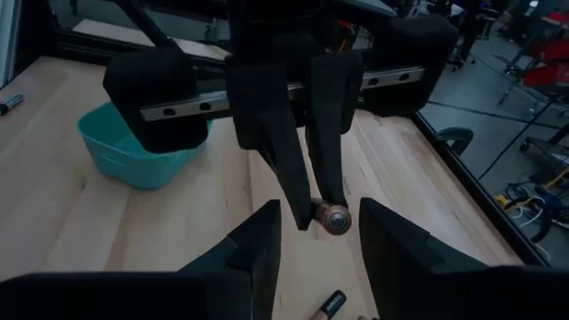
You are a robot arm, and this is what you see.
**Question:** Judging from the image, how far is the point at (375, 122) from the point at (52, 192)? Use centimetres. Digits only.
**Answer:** 54.2

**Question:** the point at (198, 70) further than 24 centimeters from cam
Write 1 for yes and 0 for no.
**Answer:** 1

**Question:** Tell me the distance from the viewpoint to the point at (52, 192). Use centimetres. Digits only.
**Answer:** 29.5

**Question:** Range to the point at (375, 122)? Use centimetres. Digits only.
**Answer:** 60.8

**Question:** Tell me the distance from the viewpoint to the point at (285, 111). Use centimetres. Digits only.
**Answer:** 14.2

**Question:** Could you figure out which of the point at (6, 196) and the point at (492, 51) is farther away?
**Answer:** point at (492, 51)

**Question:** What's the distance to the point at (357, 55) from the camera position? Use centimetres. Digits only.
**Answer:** 15.0

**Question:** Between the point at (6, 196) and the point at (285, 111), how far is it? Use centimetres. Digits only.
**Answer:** 31.1

